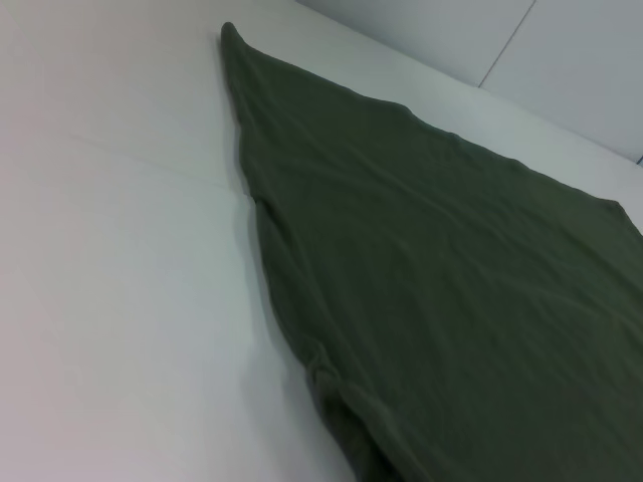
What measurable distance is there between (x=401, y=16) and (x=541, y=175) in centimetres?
34.0

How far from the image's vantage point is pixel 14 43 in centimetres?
36.8

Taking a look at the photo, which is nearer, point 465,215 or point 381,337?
point 381,337

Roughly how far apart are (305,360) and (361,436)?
1.59 inches

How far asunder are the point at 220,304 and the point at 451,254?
8.02 inches

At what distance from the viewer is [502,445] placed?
0.898ft

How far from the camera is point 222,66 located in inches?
19.89

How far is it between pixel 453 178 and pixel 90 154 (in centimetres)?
33.7

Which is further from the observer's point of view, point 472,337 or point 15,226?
point 472,337

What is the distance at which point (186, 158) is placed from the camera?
355 millimetres

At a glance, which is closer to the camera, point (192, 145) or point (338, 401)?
point (338, 401)

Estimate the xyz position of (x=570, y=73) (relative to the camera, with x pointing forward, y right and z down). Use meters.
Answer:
(0.995, 0.410, -0.277)

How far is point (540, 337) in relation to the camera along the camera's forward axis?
37.7 cm

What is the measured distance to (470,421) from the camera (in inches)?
10.87

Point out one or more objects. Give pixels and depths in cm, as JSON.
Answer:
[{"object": "shirt", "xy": [452, 282], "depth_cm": 38.3}]

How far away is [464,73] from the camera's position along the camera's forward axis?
957 mm

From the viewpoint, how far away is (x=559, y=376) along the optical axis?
1.146ft

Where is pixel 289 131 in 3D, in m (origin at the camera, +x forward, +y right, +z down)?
(0.454, -0.019, -0.085)
